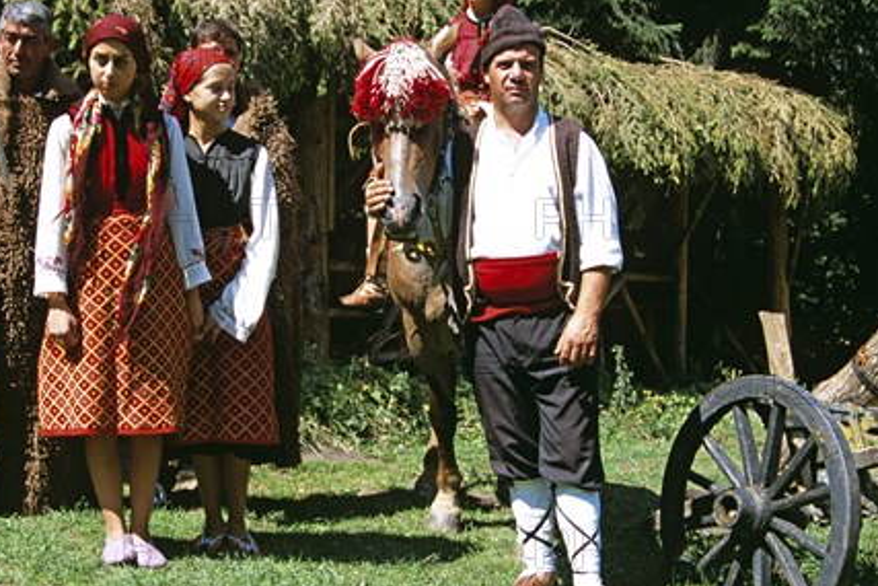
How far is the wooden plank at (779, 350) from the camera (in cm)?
561.1
